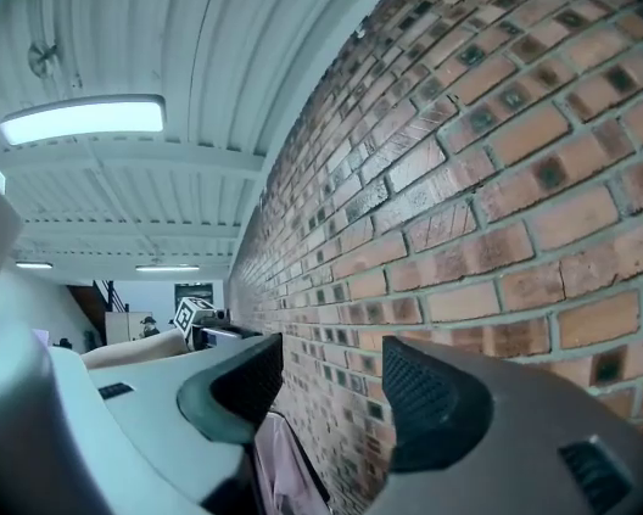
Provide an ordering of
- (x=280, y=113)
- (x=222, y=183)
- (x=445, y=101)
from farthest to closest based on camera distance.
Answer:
1. (x=222, y=183)
2. (x=280, y=113)
3. (x=445, y=101)

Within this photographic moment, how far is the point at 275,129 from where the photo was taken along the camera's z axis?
1221 mm

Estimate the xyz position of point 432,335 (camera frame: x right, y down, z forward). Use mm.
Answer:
(183, 131, 265)

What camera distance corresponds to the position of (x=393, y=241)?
334mm

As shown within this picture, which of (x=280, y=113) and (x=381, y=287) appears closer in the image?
(x=381, y=287)

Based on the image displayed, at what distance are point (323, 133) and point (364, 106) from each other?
0.200 meters

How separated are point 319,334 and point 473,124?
640 mm

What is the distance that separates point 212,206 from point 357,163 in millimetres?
2246

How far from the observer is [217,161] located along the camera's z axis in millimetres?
1255

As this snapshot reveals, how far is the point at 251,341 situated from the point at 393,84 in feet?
1.672

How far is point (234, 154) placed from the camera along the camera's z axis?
52.60 inches

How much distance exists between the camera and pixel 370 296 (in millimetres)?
388

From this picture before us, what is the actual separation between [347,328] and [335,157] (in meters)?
0.475

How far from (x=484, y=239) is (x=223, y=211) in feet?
8.549

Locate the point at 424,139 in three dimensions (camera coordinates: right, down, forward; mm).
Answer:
(182, -207, 260)

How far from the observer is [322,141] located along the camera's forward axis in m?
0.548

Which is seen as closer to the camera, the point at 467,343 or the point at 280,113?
the point at 467,343

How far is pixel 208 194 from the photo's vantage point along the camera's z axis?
5.958 feet

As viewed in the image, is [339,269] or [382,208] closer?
[382,208]

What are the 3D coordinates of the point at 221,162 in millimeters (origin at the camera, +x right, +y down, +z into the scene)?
(-824, -761, 1273)

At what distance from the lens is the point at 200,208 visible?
205.0 cm

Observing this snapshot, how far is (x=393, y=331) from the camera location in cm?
33.3

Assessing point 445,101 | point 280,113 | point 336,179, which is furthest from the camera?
point 280,113
